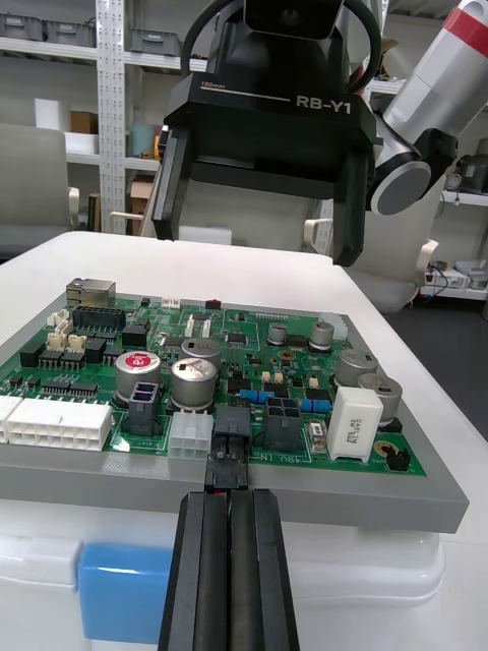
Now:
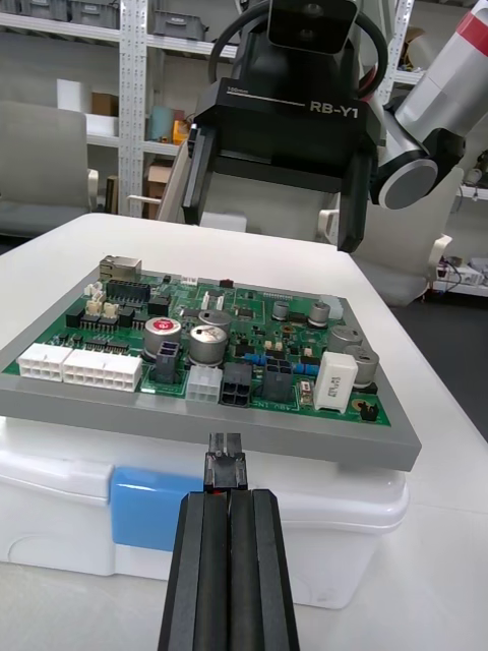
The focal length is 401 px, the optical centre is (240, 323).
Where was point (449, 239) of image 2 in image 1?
[436, 244]
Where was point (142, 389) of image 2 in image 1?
[113, 445]
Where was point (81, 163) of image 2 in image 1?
[61, 181]
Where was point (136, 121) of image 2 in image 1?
[116, 138]
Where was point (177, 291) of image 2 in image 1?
[157, 316]
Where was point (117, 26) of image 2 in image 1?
[94, 45]
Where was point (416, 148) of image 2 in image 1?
[407, 149]
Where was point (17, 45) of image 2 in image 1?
out of view
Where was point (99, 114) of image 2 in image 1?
[78, 132]
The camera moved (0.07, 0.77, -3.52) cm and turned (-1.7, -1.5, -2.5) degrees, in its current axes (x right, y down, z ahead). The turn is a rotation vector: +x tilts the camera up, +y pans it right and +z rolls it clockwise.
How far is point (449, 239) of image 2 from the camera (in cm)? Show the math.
Match in image 1: (436, 244)
Lens distortion: small
With the camera's turn undone = (436, 244) rotated by (1.7, 1.5, 2.5) degrees = (454, 239)
Disparity in x = 454 - 449 = 5 px, too small to triangulate
Depth by eye ≈ 181.9 cm
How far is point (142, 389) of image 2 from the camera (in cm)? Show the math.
Match in image 1: (113, 445)
Lens distortion: small
With the camera's turn undone = (113, 445) rotated by (1.7, 1.5, 2.5) degrees = (121, 426)
Disparity in y = 426 - 389 = 37 px
Pixels from centre = 426 - 323 = 103 px
Depth = (focal length * move down - pixels from centre * move ahead) / disparity = (401 * 0.77 - 103 * (-3.52)) / 37 = (308.77 - (-362.56)) / 37 = 671.33 / 37 = 18.1 cm
